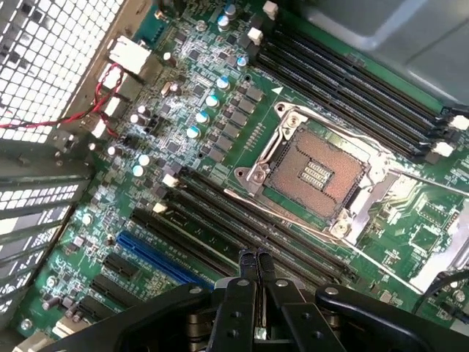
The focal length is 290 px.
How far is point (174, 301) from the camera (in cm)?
9.5
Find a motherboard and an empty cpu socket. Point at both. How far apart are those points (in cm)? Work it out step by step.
Motherboard: pixel (220, 110), depth ≈ 21.4 cm
Empty cpu socket: pixel (316, 174), depth ≈ 21.1 cm
Offset in the image plane ≈ 8.5 cm
Depth offset = 21.4 - 21.1 = 0.3 cm
Distance = sqrt(offset in the image plane^2 + depth offset^2) = sqrt(8.5^2 + 0.3^2) = 8.5 cm
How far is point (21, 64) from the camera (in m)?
0.139
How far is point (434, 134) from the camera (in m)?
0.195
